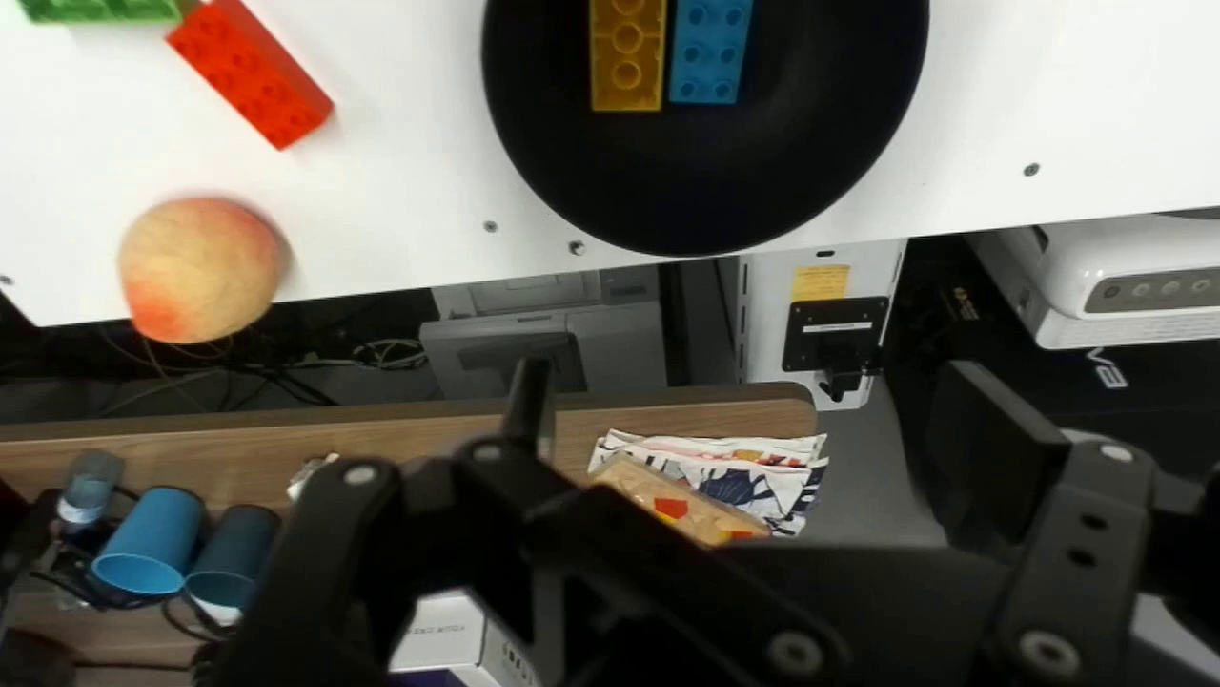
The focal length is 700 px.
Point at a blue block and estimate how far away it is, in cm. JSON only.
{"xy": [692, 74], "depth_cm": 32.9}
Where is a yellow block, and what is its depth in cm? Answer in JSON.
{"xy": [637, 60], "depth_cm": 32.2}
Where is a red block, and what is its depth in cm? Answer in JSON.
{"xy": [222, 41], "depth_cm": 31.0}
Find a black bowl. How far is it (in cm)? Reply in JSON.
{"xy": [688, 179], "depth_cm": 34.5}
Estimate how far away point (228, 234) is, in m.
0.36
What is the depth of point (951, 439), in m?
0.15
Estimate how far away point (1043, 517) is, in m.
0.09
